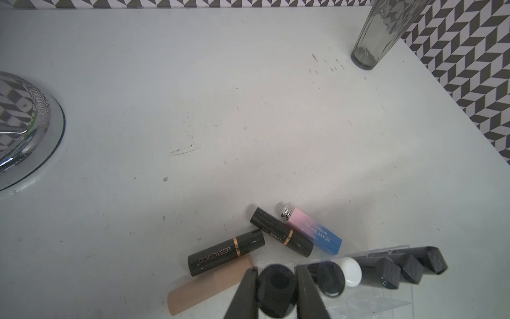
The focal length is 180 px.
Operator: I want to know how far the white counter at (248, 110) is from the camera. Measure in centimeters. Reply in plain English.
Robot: The image puts the white counter at a depth of 29.6 cm.
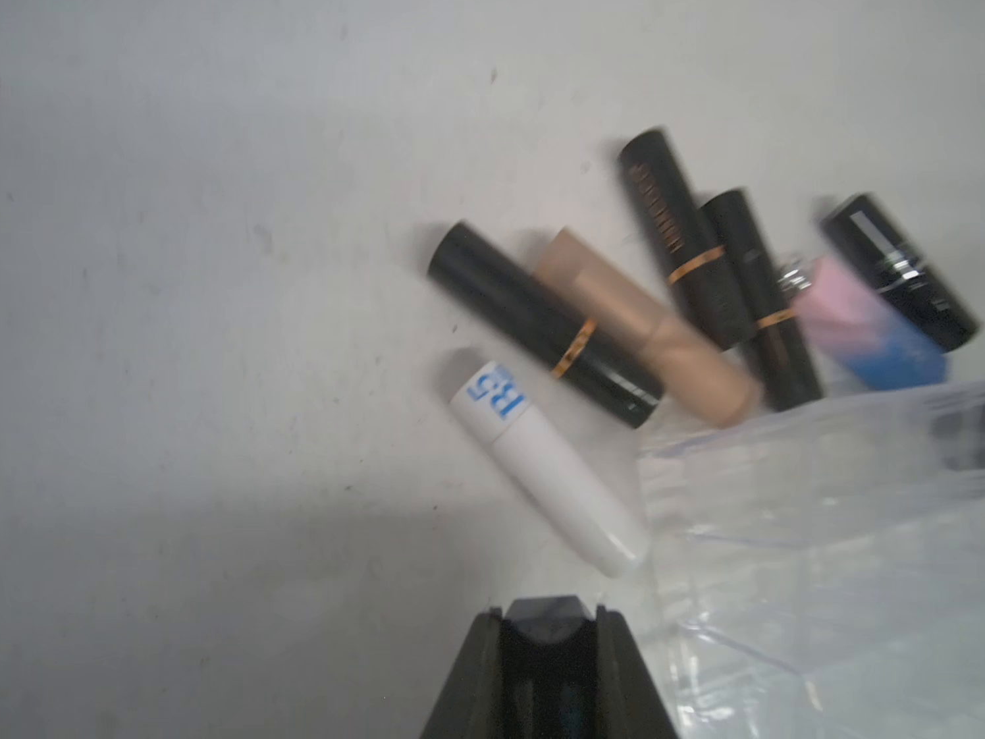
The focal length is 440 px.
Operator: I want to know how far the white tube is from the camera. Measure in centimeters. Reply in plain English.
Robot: The image puts the white tube at a depth of 13.0 cm.
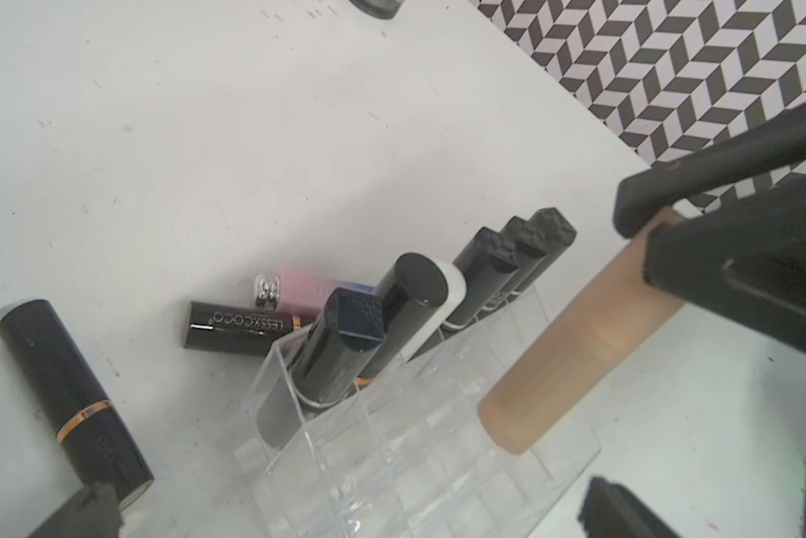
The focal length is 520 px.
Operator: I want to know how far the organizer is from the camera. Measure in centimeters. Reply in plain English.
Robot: The image puts the organizer at a depth of 23.4 cm.
